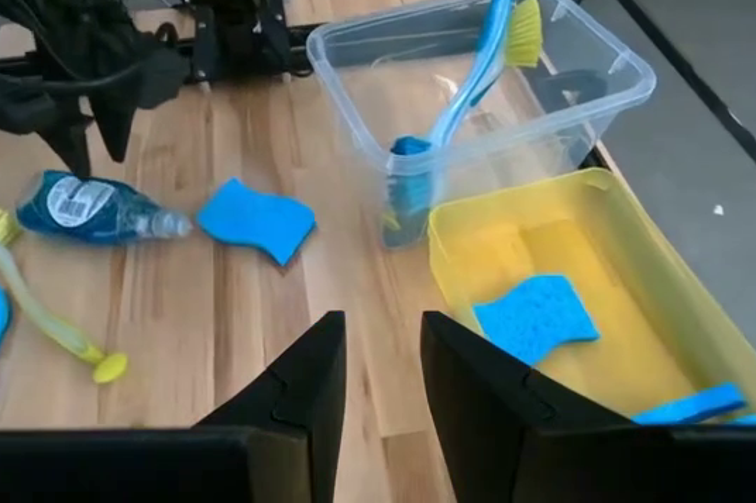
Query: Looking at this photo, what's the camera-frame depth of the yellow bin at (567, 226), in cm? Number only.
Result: 46.9
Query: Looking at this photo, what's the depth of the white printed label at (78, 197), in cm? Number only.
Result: 44.7
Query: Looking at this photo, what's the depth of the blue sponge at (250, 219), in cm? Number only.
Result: 46.2
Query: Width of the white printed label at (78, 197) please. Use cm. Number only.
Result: 4.9
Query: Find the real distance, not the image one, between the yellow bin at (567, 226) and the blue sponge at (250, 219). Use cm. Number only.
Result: 32.4
